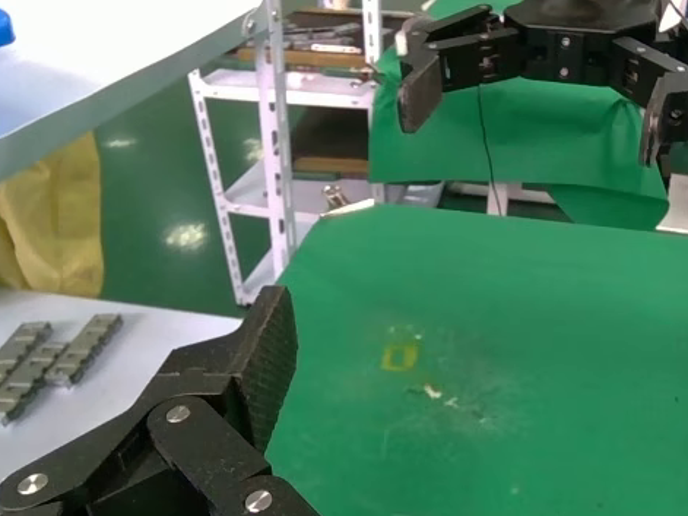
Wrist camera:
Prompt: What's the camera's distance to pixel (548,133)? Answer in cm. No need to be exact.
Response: Approximately 127 cm.

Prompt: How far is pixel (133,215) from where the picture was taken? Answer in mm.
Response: The depth is 2381 mm.

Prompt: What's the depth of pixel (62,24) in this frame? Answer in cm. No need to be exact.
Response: It's about 54 cm away.

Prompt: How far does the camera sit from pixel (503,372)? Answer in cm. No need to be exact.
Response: That's 56 cm.

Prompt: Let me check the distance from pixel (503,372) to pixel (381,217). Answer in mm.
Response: Somewhere around 297 mm.

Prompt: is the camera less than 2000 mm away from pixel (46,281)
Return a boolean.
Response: true

